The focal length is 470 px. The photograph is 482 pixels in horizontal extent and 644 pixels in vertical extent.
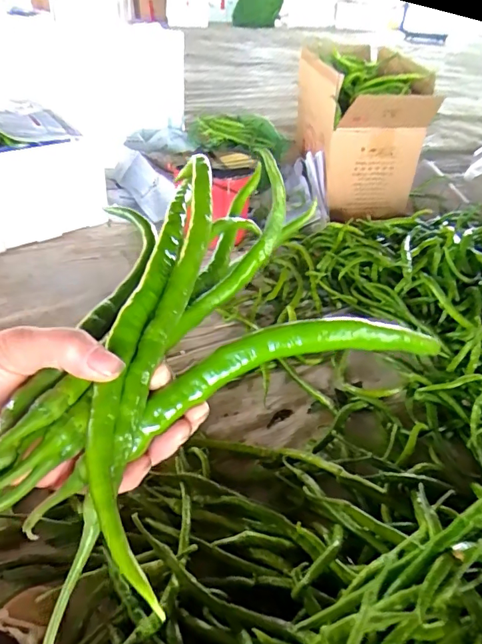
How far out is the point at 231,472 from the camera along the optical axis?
0.749m

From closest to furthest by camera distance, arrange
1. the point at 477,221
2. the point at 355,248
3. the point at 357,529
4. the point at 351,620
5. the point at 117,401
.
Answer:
the point at 117,401, the point at 351,620, the point at 357,529, the point at 355,248, the point at 477,221

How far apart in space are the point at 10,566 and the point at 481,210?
1.570m

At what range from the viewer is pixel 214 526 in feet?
2.156

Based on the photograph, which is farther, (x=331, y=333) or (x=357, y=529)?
(x=357, y=529)

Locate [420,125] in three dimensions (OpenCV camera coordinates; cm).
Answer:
(53.9, -58.9, 142.1)

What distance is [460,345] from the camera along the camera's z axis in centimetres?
96.1

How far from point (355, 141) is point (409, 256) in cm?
50.6

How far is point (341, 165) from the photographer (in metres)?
1.464

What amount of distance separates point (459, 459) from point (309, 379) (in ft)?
0.991

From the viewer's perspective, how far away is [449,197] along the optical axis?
166.7cm

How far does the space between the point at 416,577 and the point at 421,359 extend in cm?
56.8

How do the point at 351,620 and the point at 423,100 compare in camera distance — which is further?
the point at 423,100

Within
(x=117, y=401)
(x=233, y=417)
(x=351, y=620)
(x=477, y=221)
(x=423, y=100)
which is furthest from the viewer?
(x=477, y=221)

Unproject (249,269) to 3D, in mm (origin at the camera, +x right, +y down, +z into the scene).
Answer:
(5, -34, 304)

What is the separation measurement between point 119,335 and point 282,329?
0.086 meters

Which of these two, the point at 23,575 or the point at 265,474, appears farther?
the point at 265,474

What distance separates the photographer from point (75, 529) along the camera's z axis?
2.149 feet

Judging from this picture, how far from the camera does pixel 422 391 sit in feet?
2.822

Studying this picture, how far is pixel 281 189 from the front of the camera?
0.312 metres

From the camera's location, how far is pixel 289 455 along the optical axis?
764 mm

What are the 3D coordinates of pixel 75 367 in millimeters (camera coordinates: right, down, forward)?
(-76, 21, 217)

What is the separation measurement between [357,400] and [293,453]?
0.601 ft
